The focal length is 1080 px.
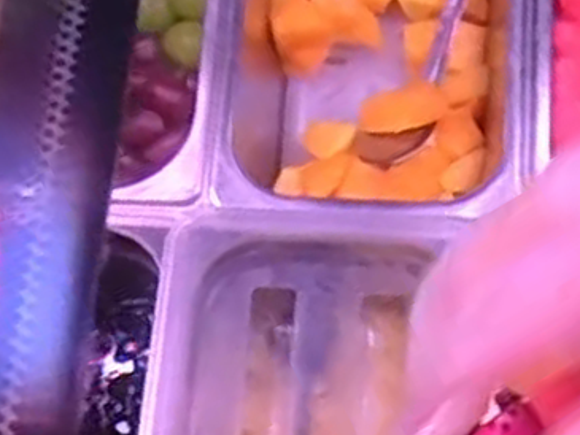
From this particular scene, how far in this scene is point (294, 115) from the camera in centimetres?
65.3

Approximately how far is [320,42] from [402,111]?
6.5 cm

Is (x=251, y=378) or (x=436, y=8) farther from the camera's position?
(x=436, y=8)

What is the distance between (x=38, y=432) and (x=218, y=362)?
16.2cm

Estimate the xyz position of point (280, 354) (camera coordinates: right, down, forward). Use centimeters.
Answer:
(-0.4, 6.7, 53.0)

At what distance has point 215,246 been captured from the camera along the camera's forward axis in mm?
535

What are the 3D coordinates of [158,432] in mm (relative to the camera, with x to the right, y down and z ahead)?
(-61, 101, 517)

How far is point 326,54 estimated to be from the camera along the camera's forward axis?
64.4 centimetres

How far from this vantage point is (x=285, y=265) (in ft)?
1.754

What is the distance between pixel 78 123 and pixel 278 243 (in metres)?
0.154

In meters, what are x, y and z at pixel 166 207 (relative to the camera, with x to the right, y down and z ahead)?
(-0.061, -0.005, 0.553)

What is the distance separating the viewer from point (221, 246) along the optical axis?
535mm

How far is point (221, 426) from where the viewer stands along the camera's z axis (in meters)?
0.522

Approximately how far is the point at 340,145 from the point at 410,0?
9.8 centimetres

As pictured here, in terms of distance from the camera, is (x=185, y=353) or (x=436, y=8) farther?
(x=436, y=8)

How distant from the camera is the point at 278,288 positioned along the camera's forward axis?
0.533 meters

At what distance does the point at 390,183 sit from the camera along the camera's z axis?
584mm

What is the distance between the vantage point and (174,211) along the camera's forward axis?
552 millimetres

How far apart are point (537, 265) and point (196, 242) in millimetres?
315

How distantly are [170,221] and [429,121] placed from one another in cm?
15.5
